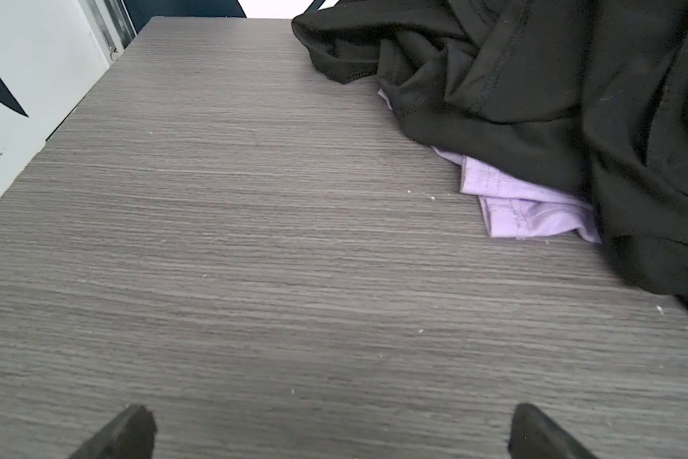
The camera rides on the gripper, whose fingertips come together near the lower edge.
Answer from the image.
The up/down move of the end effector in its own frame that lines it up with the black garment at (x=606, y=47) is 7.8 cm up.
Measured along the approach axis, the fingertips are short of the black garment at (x=606, y=47) by 13.3 cm.
The lavender cloth at (x=526, y=209) appears at a camera distance of 21.0 cm.
Horizontally, the black garment at (x=606, y=47) is offset from the gripper to the right.
